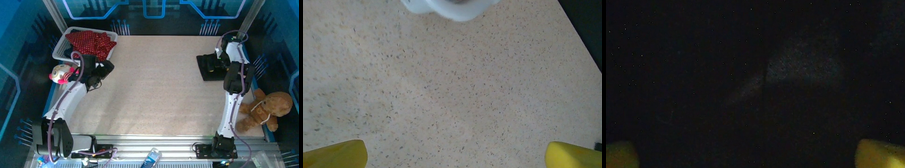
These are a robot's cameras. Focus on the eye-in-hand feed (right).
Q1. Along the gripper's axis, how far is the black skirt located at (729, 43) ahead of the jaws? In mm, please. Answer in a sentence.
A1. To be level with the black skirt located at (729, 43), the gripper must still advance 21 millimetres.

